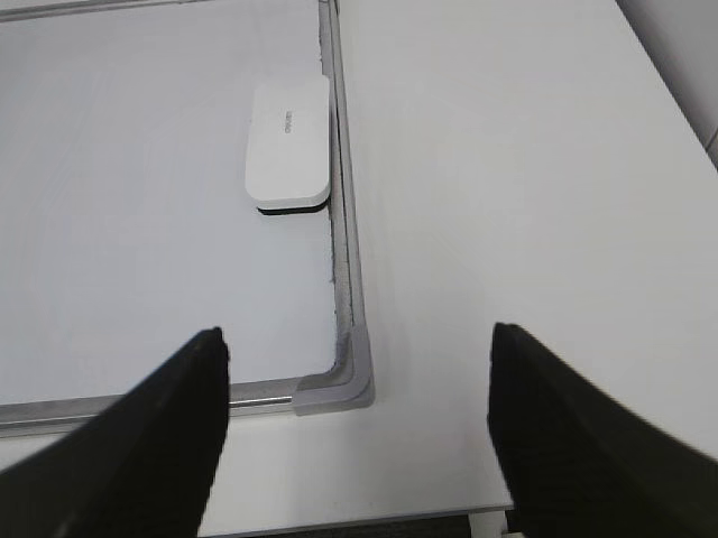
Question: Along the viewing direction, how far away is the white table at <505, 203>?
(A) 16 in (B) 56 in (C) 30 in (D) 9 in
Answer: A

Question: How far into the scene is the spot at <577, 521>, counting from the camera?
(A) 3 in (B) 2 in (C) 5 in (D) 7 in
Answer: A

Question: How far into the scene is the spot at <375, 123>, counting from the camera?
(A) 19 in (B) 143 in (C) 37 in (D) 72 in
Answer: A

